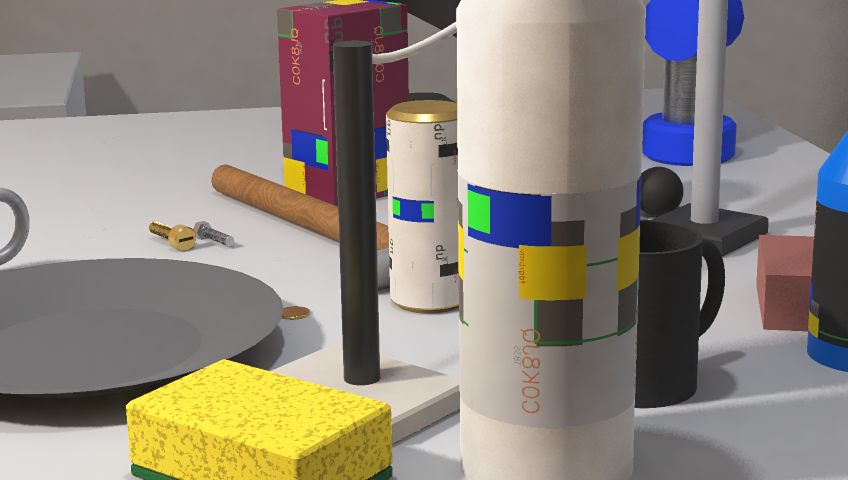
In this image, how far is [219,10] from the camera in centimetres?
362.3

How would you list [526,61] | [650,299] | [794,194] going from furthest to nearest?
[794,194], [650,299], [526,61]

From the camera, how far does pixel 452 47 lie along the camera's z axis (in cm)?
351.3

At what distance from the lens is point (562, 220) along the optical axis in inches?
26.70

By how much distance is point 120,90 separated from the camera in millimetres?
3746

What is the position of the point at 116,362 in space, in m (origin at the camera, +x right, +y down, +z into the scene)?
(-0.185, 0.074, 0.896)

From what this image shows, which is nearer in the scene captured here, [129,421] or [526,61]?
[526,61]

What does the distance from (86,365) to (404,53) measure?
0.893 feet

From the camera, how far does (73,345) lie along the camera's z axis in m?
0.924

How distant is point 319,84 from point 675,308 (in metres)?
0.481

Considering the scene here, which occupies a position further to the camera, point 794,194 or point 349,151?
point 794,194

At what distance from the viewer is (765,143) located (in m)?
1.434

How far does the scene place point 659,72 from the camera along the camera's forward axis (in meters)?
3.416

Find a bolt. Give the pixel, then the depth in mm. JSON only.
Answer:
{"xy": [212, 234], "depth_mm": 1138}

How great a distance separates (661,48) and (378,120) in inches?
11.00

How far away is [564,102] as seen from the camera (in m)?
0.662

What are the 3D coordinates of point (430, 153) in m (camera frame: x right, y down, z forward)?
(0.004, -0.055, 0.947)

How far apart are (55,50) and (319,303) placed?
2.928m

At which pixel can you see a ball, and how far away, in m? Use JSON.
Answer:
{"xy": [660, 191], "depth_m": 1.174}
